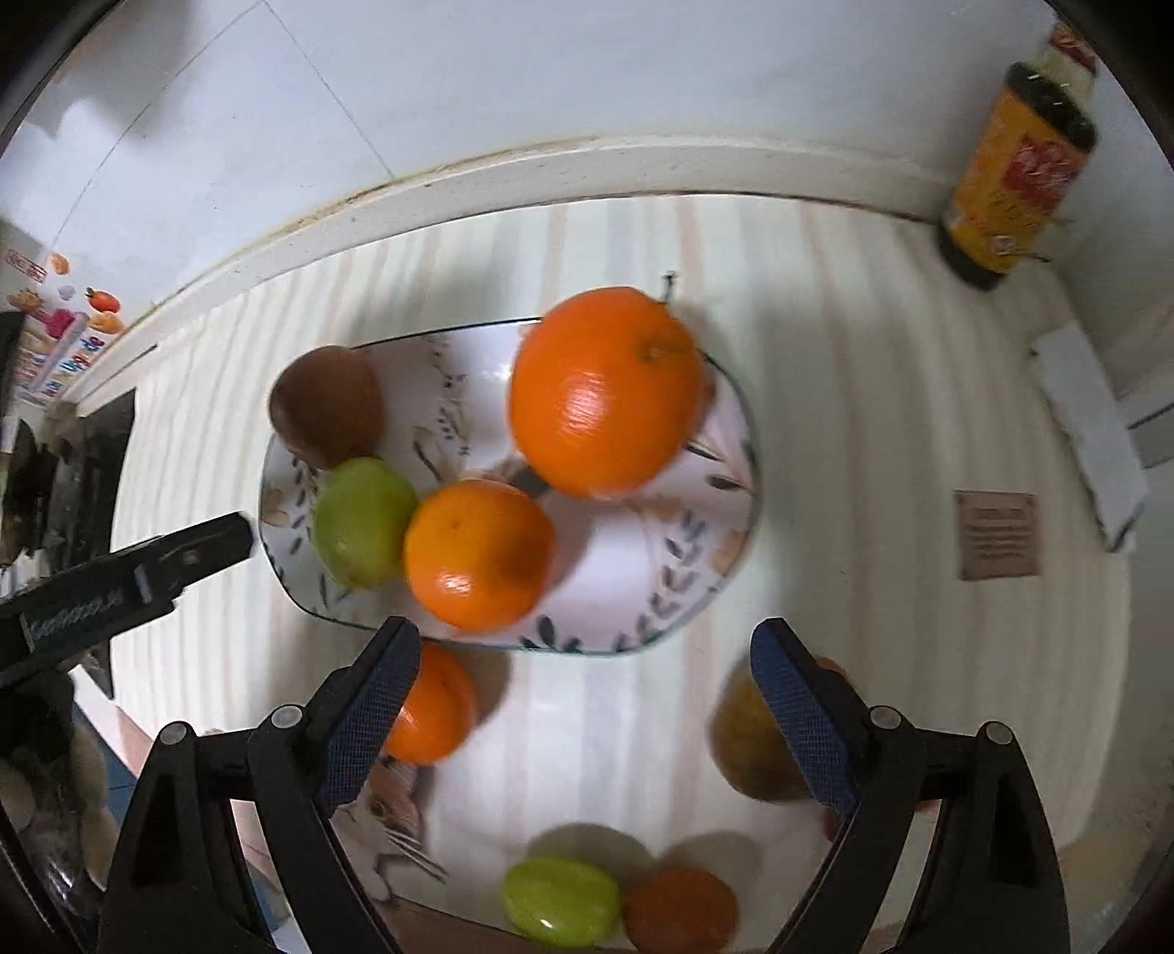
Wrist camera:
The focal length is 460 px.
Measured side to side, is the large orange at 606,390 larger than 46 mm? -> yes
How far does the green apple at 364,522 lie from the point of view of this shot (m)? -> ~0.177 m
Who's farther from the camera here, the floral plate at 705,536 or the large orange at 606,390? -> the floral plate
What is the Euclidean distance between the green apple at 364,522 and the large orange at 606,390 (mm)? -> ~114 mm
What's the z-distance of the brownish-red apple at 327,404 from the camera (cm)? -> ~19.1 cm
